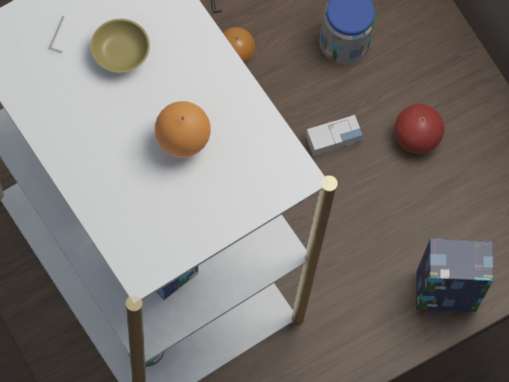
Is the separation between the jar at [347, 29] and the camera under 2 meters? no
Find the distance between the bowl at [120, 45] and the camera. Answer in m. Roughly is fine. 2.4 meters.
closest to cam between the spot at pixel [427, 139] and the spot at pixel [129, 324]? I'd say the spot at pixel [129, 324].
If you stretched a string from the bowl at [120, 45] straight to the box at [454, 274], how long would it be? Answer in m. Roughly is fine. Best guess: 0.7 meters.
What's the distance to the spot at pixel [96, 224] from the camera position? Answer in m. Roughly is fine. 2.3 meters from the camera.
